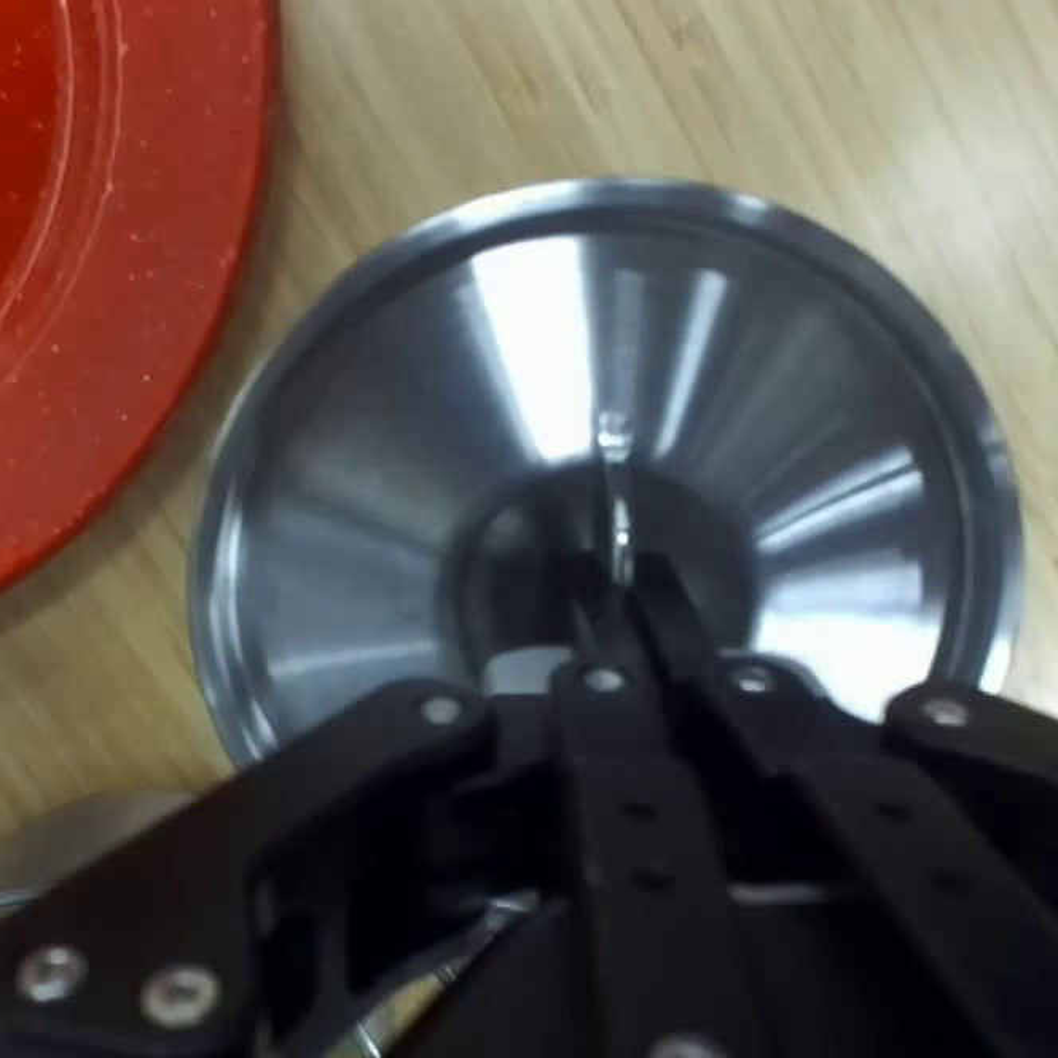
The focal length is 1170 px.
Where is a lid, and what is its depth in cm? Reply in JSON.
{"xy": [631, 327], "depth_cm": 15.9}
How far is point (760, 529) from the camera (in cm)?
16.3
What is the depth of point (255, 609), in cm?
17.1
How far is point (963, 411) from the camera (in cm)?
15.9
